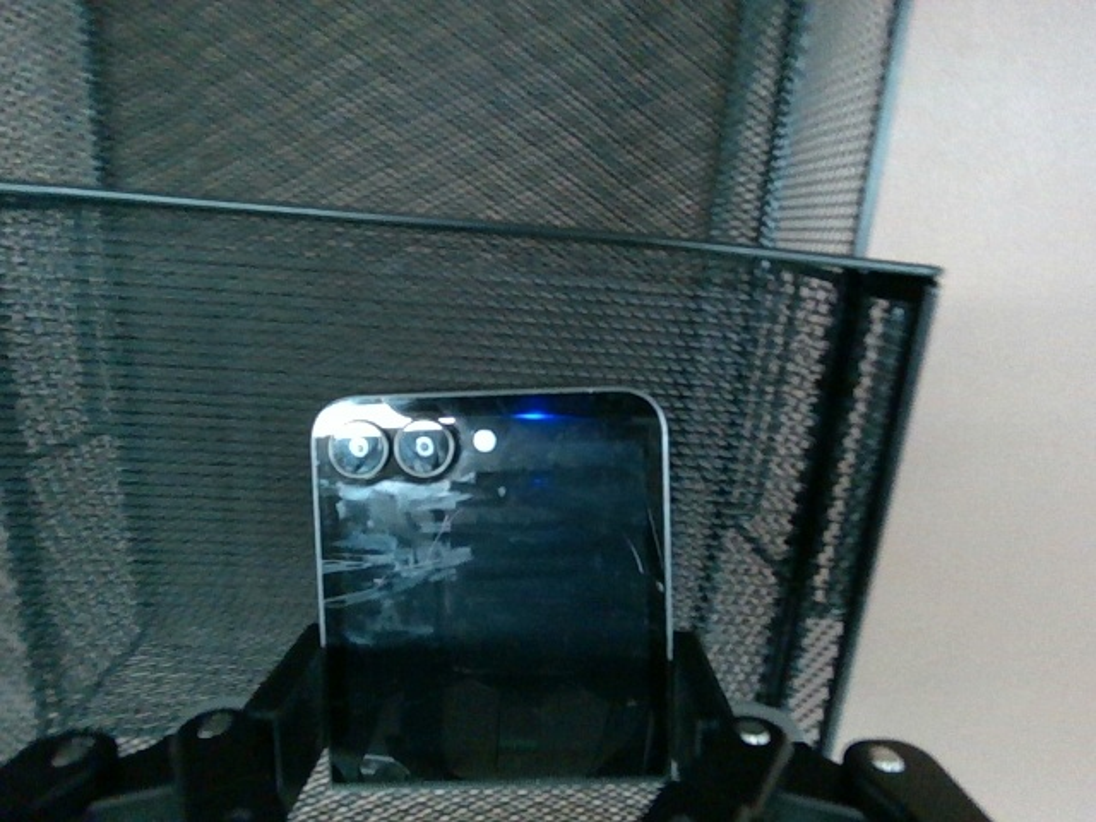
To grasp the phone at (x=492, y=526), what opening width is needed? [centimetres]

about 7.5 cm

